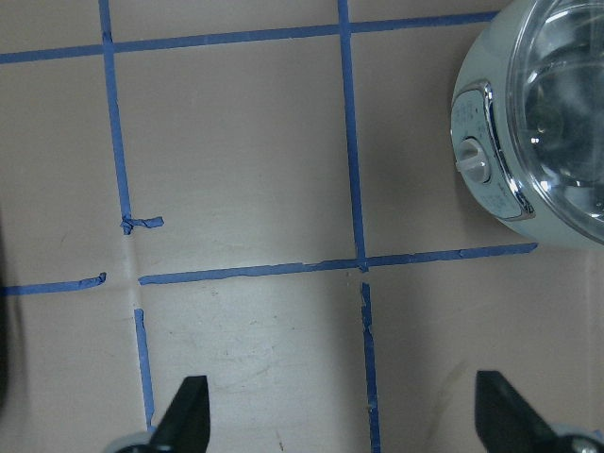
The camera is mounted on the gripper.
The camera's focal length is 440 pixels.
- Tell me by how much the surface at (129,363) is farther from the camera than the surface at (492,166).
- 11.6 cm
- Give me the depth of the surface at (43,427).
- 46.7 cm
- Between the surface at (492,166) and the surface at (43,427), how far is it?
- 51.9 cm
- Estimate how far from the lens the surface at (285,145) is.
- 44.5 cm
